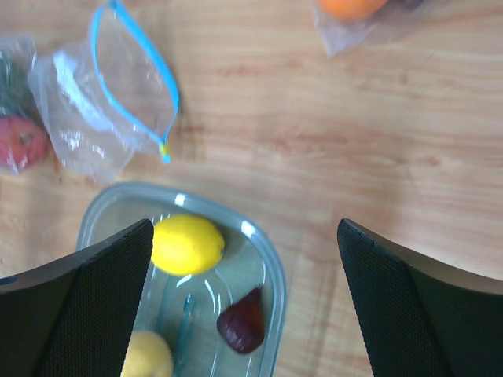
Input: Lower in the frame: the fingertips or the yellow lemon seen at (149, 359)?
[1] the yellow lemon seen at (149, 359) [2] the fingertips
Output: 1
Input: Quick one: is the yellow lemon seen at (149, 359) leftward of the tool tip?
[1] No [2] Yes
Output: 2
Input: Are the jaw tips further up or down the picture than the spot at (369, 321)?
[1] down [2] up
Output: 2
